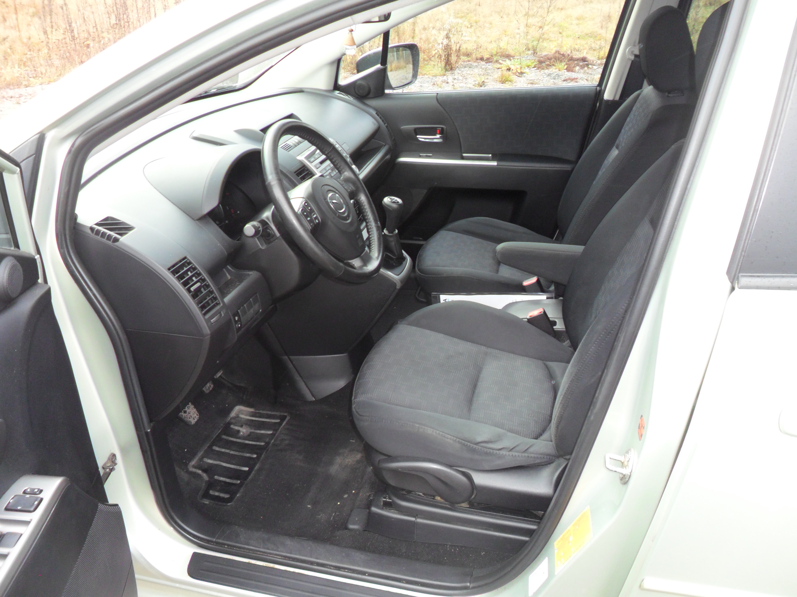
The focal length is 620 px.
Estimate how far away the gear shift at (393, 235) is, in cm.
170.2
